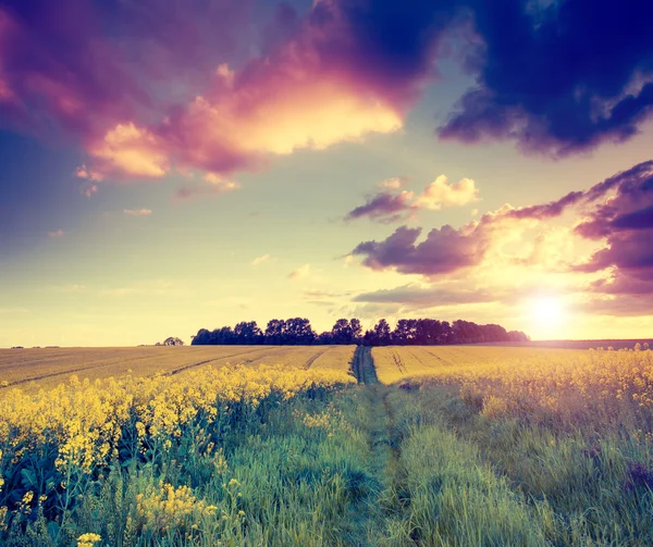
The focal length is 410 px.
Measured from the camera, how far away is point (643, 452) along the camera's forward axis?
5.69 metres

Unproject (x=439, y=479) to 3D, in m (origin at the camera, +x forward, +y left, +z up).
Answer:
(5.67, -1.57, -2.86)

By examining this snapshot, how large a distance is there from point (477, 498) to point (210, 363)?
36624mm

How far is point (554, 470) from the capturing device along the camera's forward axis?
5797mm

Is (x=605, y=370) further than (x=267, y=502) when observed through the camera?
Yes

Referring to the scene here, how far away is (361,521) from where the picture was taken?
510cm

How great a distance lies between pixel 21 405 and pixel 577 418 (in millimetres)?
11209

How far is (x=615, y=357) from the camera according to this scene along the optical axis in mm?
14336

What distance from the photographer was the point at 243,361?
4216 cm

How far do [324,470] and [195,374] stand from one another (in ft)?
34.9

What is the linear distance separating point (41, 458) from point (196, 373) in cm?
982

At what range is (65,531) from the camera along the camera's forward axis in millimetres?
4789

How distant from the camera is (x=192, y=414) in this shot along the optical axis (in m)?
8.74

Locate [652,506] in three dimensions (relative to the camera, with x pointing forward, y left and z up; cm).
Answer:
(438, -350, -250)

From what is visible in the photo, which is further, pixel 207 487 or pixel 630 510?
pixel 207 487

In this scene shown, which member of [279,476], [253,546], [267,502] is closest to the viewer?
[253,546]

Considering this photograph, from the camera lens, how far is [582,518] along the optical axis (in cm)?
420

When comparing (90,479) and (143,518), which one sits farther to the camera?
(90,479)

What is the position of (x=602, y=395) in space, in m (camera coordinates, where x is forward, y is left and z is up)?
(9.52, -6.45, -2.85)

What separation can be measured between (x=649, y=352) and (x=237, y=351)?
160 ft

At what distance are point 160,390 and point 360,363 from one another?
4877 centimetres

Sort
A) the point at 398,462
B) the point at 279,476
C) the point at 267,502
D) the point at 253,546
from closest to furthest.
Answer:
the point at 253,546
the point at 267,502
the point at 279,476
the point at 398,462

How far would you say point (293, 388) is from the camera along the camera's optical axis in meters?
16.8
